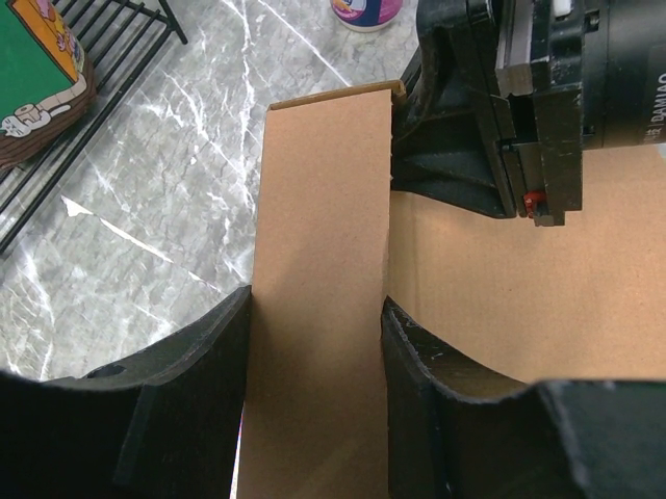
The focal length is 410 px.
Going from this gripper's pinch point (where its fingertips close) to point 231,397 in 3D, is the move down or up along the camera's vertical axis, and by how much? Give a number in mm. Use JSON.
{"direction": "down", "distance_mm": 22}

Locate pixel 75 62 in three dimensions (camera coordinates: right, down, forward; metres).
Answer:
(-0.170, -0.125, 0.267)

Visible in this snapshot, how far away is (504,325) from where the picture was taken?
21.8 centimetres

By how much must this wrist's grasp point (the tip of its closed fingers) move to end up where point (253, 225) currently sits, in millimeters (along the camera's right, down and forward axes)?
(-47, -36, 128)

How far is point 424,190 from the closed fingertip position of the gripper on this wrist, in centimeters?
7.6

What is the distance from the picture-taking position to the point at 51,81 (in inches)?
9.96

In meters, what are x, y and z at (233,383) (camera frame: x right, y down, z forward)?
(-0.027, 0.036, 0.112)

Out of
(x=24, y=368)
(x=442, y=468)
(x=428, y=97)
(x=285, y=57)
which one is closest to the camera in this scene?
(x=442, y=468)

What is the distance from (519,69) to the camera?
8.3 centimetres

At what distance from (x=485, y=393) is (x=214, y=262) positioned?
0.23 m

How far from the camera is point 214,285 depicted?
0.877 ft

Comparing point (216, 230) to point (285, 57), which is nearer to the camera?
point (216, 230)

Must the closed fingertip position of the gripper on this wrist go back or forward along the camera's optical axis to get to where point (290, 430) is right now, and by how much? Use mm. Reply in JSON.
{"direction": "back", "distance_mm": 25}

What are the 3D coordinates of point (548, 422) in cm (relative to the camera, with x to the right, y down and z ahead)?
(2.0, 1.5, 3.6)

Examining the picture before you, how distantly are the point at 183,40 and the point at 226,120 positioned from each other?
0.264ft

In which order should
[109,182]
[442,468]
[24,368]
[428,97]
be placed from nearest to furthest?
1. [442,468]
2. [428,97]
3. [24,368]
4. [109,182]

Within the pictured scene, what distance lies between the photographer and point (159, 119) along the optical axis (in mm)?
303

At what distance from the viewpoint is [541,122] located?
0.10m

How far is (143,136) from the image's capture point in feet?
0.98

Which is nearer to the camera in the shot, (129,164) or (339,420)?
(339,420)

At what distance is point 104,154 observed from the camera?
11.69 inches

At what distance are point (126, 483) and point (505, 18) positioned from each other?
4.54 inches

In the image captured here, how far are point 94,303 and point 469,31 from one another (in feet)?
0.89

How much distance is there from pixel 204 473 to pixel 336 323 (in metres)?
0.06

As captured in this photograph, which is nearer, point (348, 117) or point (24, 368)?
point (348, 117)

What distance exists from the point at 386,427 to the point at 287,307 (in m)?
0.05

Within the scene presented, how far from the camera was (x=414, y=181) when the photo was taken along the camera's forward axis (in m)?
0.19
